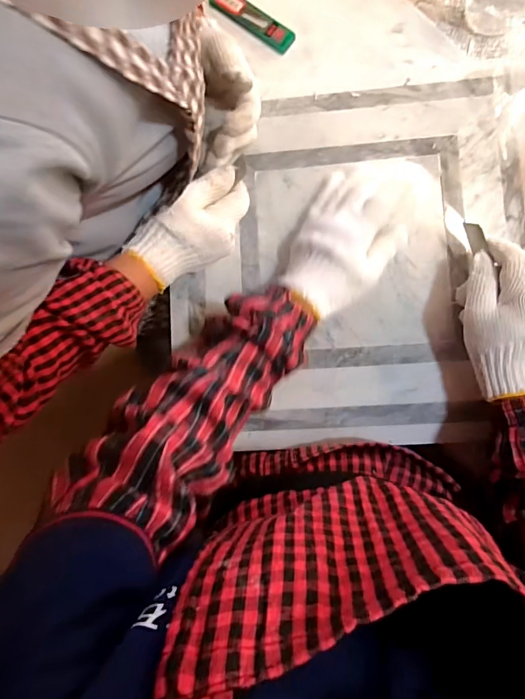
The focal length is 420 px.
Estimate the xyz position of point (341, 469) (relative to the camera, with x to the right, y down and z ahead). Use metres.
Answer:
(0.076, 0.108, 0.388)

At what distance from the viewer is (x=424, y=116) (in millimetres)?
415

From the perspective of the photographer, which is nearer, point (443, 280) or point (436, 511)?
point (436, 511)

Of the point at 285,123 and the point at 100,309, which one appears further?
the point at 285,123

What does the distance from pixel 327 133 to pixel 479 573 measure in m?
0.43

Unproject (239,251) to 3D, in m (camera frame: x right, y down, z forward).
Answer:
(-0.021, -0.110, 0.461)

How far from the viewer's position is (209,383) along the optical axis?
31.6cm

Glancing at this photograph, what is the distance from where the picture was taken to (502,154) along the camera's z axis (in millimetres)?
393

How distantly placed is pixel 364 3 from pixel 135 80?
0.39 metres

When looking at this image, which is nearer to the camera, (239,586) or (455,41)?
(239,586)

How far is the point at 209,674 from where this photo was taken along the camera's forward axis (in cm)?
16.9

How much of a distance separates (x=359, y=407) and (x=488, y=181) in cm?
27.2

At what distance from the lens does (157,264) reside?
1.276 ft

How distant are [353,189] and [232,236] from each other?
12.7cm

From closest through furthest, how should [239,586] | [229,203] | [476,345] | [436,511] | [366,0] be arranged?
1. [239,586]
2. [436,511]
3. [476,345]
4. [229,203]
5. [366,0]

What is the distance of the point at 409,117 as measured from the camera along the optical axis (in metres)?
0.42

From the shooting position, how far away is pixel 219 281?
1.512ft

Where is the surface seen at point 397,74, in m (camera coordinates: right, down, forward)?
(0.149, -0.302, 0.423)

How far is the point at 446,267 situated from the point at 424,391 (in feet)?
0.43

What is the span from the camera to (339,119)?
0.43 meters

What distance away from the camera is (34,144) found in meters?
0.16

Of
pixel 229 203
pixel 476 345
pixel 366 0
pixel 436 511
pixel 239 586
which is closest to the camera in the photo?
pixel 239 586

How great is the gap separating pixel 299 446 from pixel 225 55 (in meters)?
0.38
